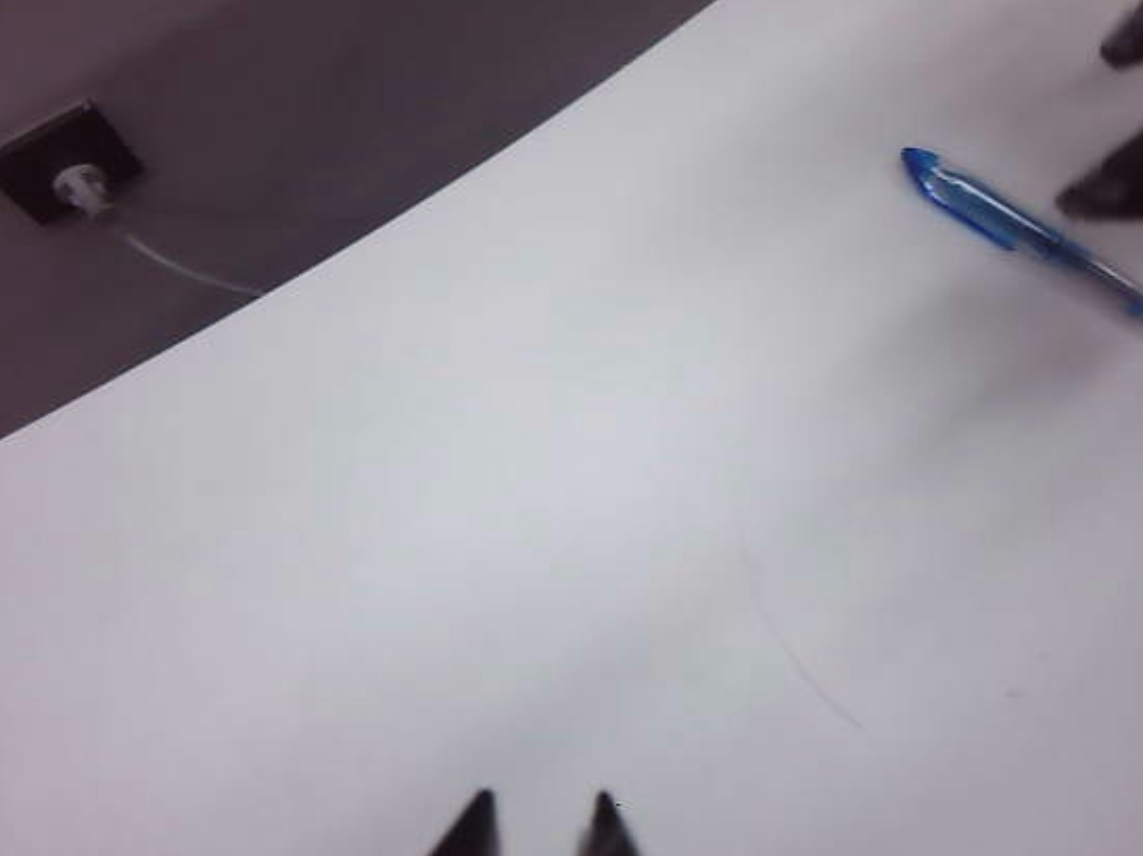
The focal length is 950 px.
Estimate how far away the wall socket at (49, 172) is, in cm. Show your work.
Physical size ≈ 8.5 cm
Opposite edges: (8, 194), (119, 136)
Size in the image = √((119 - 8)² + (194 - 136)²) = 125 px
Depth = focal length · physical size / size in the image = 950 · 8.5 / 125 = 64.6 cm
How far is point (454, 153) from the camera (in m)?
0.927
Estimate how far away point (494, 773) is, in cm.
29.9
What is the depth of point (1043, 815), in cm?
30.1
